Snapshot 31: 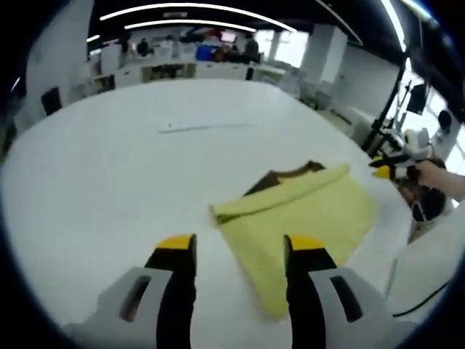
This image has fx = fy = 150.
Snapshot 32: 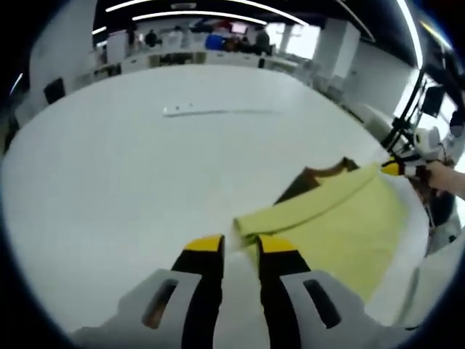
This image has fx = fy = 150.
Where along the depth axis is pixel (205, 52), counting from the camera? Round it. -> 62 inches
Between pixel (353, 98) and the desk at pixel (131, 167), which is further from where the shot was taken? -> Pixel (353, 98)
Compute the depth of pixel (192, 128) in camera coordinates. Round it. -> 10 inches
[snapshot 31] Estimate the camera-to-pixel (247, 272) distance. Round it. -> 6 inches
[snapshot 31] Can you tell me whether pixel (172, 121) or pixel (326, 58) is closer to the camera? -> Pixel (172, 121)
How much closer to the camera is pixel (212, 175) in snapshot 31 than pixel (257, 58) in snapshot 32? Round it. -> 62 inches
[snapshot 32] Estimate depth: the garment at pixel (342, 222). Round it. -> 6 inches
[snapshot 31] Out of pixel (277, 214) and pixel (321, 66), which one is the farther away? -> Pixel (321, 66)
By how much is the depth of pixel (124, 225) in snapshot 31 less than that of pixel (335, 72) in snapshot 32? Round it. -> 100 inches
